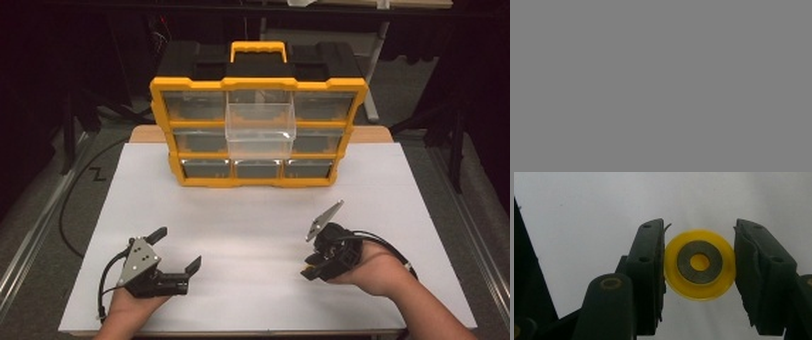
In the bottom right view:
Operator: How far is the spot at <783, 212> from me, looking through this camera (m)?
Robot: I'd say 0.143 m.
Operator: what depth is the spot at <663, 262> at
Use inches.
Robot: Around 3.5 in.
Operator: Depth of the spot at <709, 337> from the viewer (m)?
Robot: The spot at <709, 337> sits about 0.153 m away.
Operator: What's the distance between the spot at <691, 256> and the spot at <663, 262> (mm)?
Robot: Somewhere around 10 mm.
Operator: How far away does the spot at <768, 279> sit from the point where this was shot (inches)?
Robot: Approximately 2.8 in.
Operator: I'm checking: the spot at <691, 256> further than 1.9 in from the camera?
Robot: Yep.
